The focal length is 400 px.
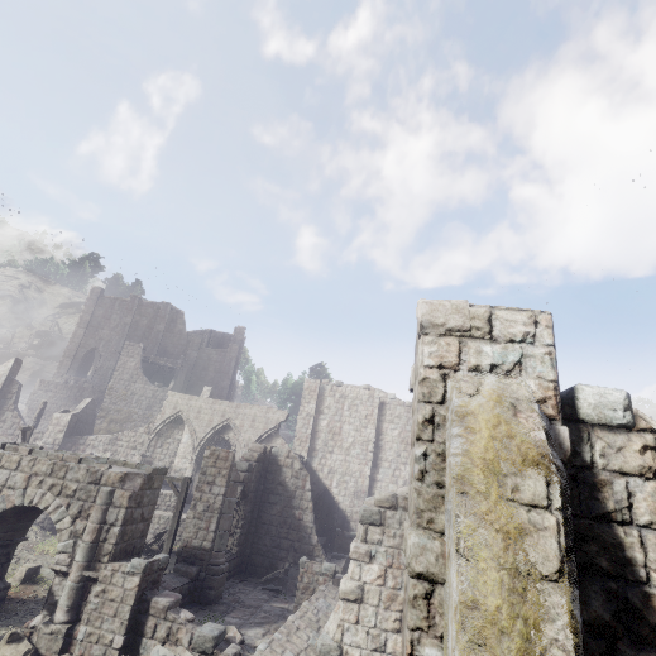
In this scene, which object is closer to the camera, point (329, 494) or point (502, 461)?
point (502, 461)

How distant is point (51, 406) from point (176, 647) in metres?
44.5

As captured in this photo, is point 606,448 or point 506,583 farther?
point 606,448

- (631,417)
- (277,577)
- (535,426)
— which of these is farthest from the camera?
(277,577)

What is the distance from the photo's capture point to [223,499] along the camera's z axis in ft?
57.3

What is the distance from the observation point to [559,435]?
11.8ft

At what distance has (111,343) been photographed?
5420 centimetres

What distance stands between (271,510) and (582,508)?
68.7 ft

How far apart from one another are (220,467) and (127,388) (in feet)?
101

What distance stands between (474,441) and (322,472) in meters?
30.8

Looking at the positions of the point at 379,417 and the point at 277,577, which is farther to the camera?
the point at 379,417

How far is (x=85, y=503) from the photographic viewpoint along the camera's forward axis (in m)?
13.7

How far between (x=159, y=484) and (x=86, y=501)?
2373 millimetres

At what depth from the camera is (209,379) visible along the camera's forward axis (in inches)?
2165

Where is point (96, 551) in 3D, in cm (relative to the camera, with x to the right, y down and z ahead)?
(-701, 679, 1323)

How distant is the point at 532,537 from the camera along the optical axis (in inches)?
108

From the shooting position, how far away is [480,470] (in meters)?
2.83

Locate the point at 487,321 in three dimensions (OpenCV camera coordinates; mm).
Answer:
(1666, -63, 4144)

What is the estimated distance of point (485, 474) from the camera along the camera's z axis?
9.18ft

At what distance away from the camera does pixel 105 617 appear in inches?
484

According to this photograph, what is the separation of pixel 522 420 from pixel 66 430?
37.1 metres

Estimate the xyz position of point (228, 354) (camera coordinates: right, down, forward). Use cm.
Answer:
(-1338, 356, 5593)

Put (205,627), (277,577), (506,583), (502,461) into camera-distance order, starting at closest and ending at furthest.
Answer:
(506,583) → (502,461) → (205,627) → (277,577)
